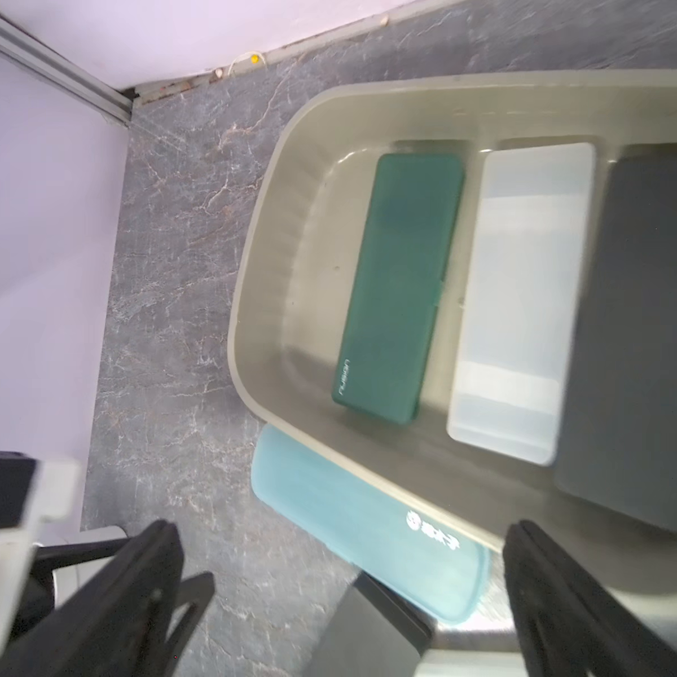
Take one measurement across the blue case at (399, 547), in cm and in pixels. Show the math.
Actual size ~ 21.0 cm
Edges: (253, 464), (482, 594)
Size in the image = sqrt((482 - 253)**2 + (594 - 464)**2) = 263 px
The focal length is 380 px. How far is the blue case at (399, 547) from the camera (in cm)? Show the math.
Depth = focal length * actual size / size in the image = 380 * 21.0 / 263 = 30.3 cm
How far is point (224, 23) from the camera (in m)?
0.423
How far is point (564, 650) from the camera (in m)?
0.073
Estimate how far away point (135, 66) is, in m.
0.513
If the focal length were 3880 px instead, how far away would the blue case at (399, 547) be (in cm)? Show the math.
Depth = focal length * actual size / size in the image = 3880 * 21.0 / 263 = 309.8 cm
